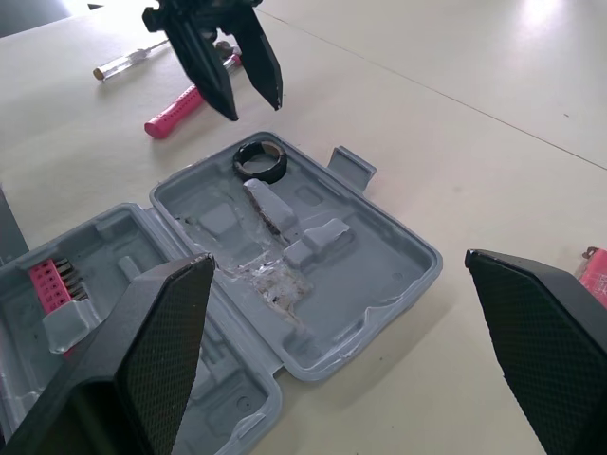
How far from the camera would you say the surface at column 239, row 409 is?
7.6 in or so.

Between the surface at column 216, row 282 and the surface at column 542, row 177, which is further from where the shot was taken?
The surface at column 542, row 177 is more distant.

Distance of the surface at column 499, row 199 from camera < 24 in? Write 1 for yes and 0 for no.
1

